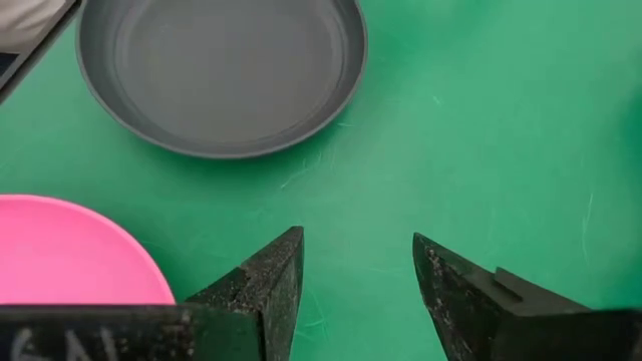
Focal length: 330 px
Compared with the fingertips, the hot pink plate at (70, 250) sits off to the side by 0.154m left.
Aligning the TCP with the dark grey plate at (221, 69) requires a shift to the left.
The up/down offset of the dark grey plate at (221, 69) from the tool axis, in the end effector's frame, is 0.050m up.
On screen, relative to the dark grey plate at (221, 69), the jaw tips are lower.
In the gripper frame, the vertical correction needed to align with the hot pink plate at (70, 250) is 0.045m down.
